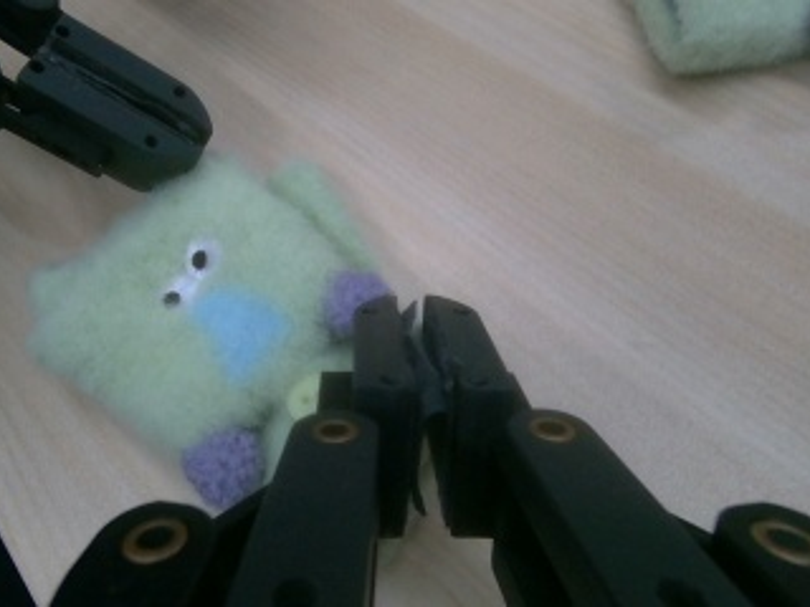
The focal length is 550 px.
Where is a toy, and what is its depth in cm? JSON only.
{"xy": [193, 317], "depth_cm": 12.8}
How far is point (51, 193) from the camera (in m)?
0.183
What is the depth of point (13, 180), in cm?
18.9
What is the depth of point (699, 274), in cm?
12.8
